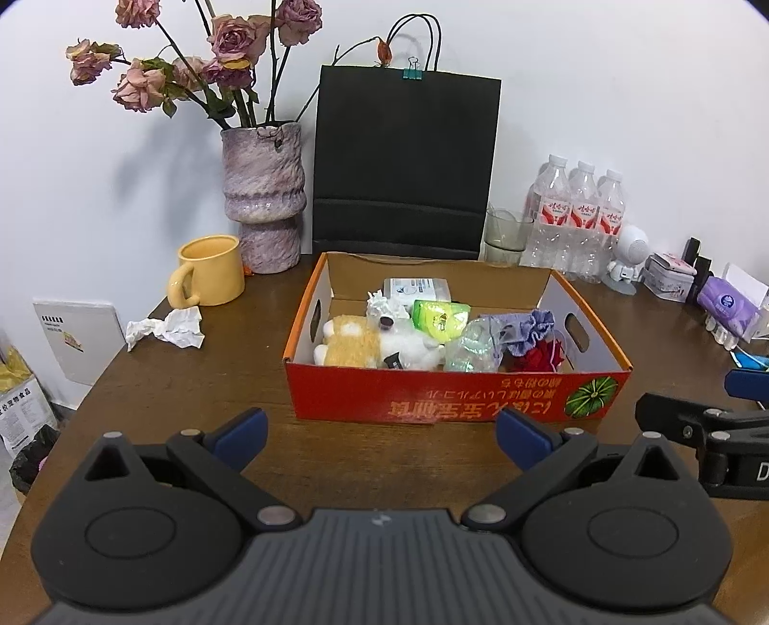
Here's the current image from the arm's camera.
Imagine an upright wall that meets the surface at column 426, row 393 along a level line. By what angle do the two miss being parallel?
4 degrees
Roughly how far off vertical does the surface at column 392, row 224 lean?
1 degree
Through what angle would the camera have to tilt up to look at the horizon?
32 degrees
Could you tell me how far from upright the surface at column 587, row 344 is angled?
7 degrees
